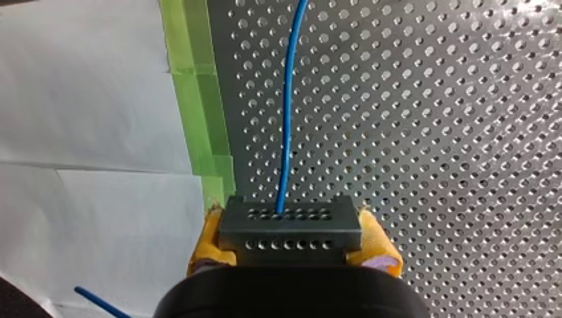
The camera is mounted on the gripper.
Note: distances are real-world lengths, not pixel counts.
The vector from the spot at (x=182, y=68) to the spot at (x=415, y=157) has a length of 10.5in.
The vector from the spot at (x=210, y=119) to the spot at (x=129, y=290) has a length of 12.1in.
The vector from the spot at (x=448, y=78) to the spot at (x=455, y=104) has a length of 1.0in.
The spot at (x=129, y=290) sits 23.0in from the camera.
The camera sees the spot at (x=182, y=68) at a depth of 16.8in.
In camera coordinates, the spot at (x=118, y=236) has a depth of 21.4in.
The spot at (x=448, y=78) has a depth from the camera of 15.4in.
